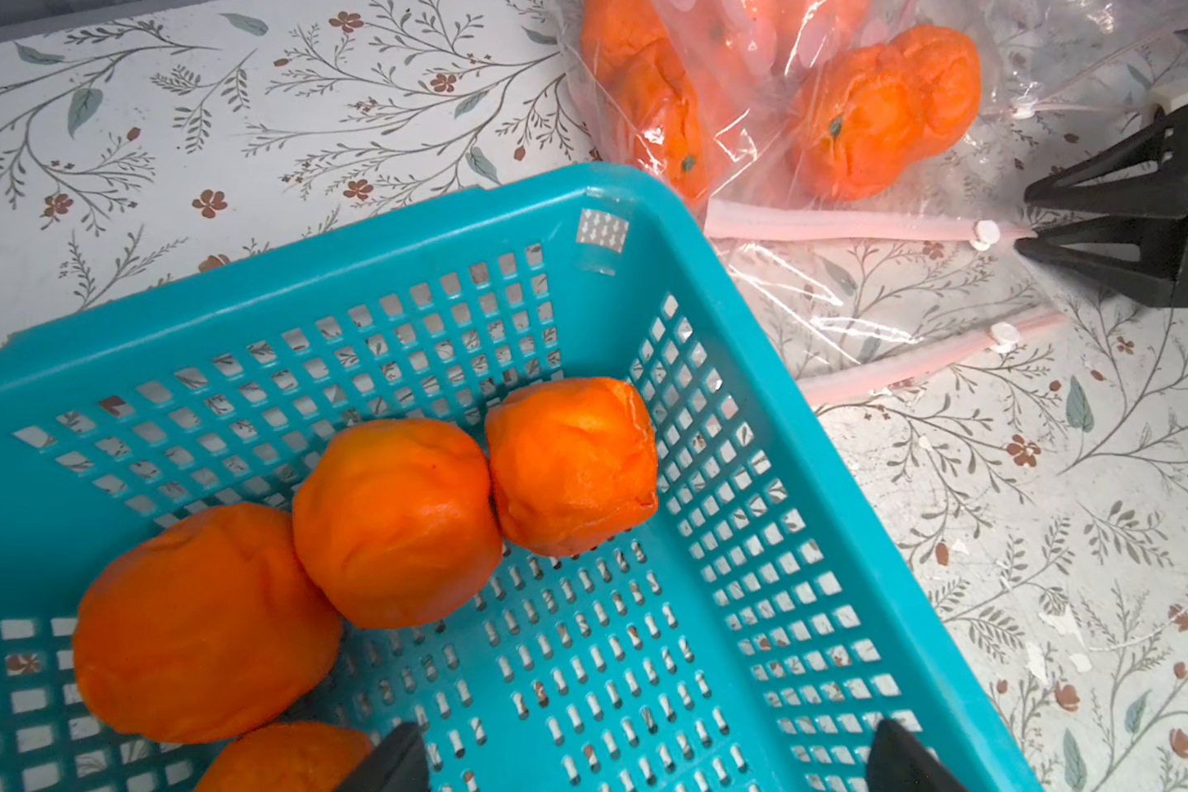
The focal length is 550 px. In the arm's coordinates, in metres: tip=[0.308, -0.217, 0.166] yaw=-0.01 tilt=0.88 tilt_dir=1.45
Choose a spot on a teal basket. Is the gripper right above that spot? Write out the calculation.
Teal basket: at (653, 697)
Spot straight below the gripper: (600, 713)
Gap right in the image ≈ 0.023 m
Gap up in the image ≈ 0.006 m
Image right, in the arm's axes = (cos(yaw), sin(yaw)) = (cos(-0.01), sin(-0.01)) = (1.000, -0.010)
Image up, in the arm's axes = (-sin(yaw), cos(yaw)) = (0.010, 1.000)
Move = gap right * image right + gap up * image up = 0.023 * (1.000, -0.010) + 0.006 * (0.010, 1.000) = (0.023, 0.006) m
Goal = tip + move = (0.308, -0.217) + (0.023, 0.006) = (0.331, -0.211) m
Length of the move = sqrt(0.023^2 + 0.006^2) = 0.024 m
Lined up (within 0.02 m)? 0.024 >= 0.02, so no
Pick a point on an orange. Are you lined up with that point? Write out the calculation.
Orange: at (205, 635)
Spot straight below the gripper: (600, 713)
Gap right in the image ≈ -0.120 m
Gap up in the image ≈ 0.023 m
Image right, in the arm's axes = (cos(yaw), sin(yaw)) = (cos(-0.01), sin(-0.01)) = (1.000, -0.010)
Image up, in the arm's axes = (-sin(yaw), cos(yaw)) = (0.010, 1.000)
Move = gap right * image right + gap up * image up = -0.120 * (1.000, -0.010) + 0.023 * (0.010, 1.000) = (-0.120, 0.024) m
Goal = tip + move = (0.308, -0.217) + (-0.120, 0.024) = (0.188, -0.193) m
Length of the move = sqrt((-0.120)^2 + 0.024^2) = 0.122 m
Lined up (within 0.02 m)? 0.122 >= 0.02, so no
